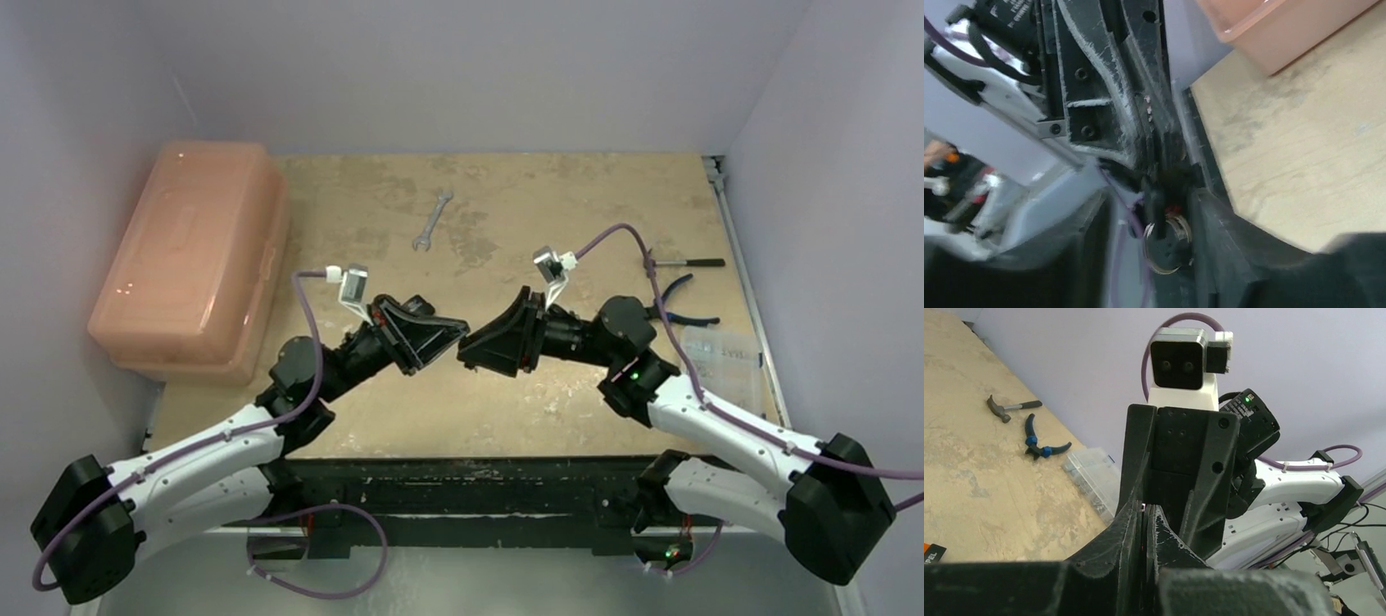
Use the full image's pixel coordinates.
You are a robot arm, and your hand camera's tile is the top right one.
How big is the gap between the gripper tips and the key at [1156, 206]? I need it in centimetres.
1.7 centimetres

